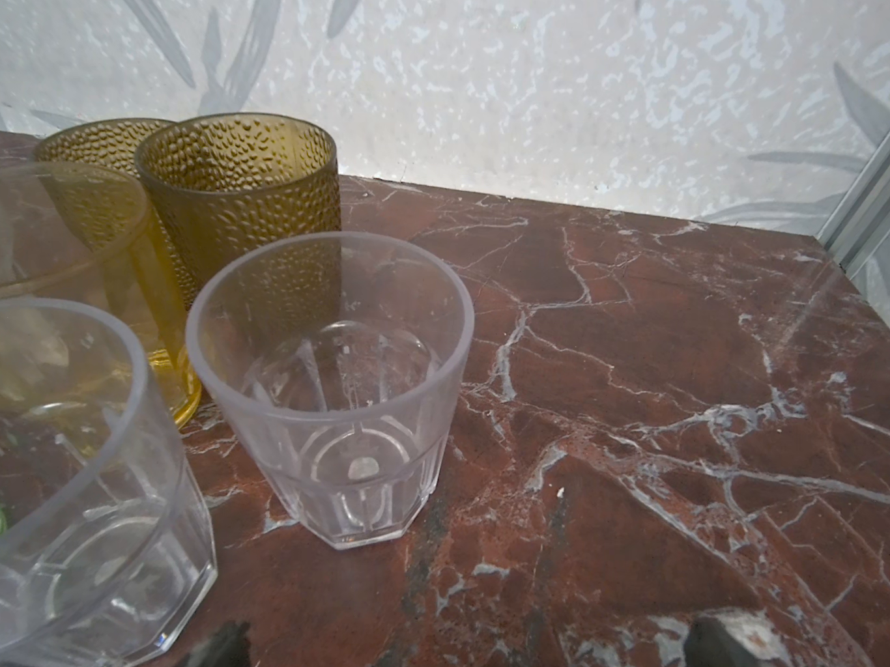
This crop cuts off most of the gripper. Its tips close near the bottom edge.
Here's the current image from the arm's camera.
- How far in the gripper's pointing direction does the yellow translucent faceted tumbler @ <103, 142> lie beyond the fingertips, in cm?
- 19.8 cm
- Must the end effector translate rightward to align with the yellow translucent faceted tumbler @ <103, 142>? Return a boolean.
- False
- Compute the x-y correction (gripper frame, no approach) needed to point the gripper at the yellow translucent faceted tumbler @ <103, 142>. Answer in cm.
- 19.2 cm left / 9.4 cm up
